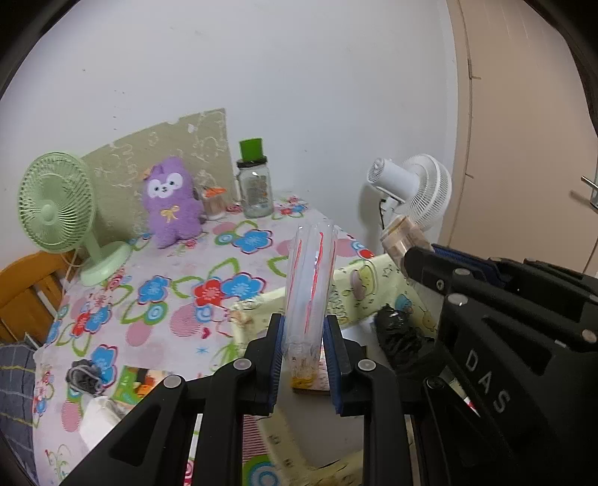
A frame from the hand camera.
camera range to the cotton-swab container @ (310, 268):
128 millimetres
distance from the green lid @ (252, 150) to the cotton-swab container @ (310, 268):
427 millimetres
the cotton-swab container @ (310, 268) - width:
21 millimetres
